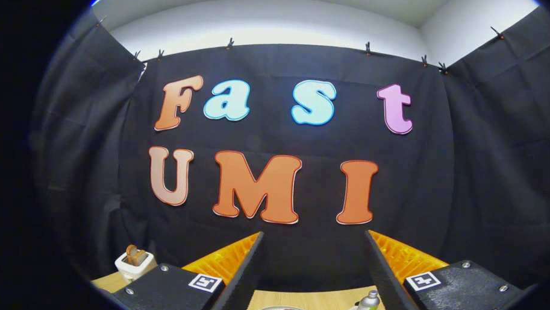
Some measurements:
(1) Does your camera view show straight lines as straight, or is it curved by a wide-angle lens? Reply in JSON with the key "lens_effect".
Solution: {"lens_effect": "curved by a wide-angle lens"}
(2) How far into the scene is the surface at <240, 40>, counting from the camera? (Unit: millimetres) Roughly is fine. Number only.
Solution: 1218
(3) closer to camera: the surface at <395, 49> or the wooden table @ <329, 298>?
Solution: wooden table @ <329, 298>
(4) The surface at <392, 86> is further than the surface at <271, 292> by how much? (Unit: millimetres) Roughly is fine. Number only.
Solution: 199
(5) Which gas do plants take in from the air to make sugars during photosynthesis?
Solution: Plants take in carbon dioxide during photosynthesis.
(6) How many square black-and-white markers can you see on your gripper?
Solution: There are two square markers on the gripper.
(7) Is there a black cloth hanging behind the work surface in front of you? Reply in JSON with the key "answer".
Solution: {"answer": "yes"}
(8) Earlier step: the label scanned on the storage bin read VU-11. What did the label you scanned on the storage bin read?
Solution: The label on the storage bin read VU-11.
